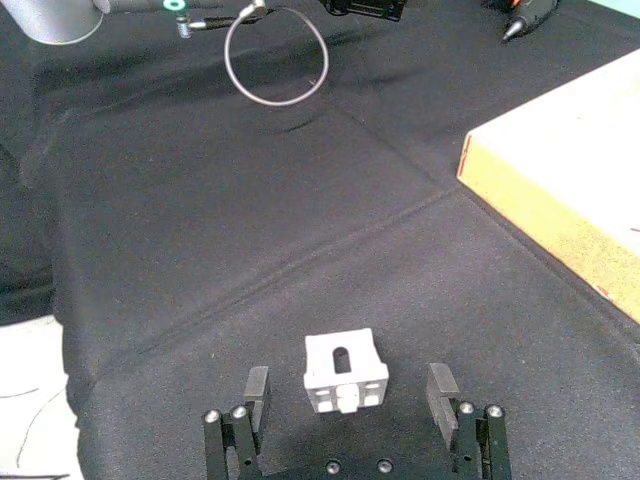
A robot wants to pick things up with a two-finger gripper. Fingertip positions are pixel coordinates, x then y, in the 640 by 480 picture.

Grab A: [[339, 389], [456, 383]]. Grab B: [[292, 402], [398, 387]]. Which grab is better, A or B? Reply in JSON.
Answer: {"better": "B", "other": "finger_hits_object"}

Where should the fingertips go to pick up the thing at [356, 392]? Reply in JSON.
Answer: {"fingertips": [[267, 408], [423, 385]]}

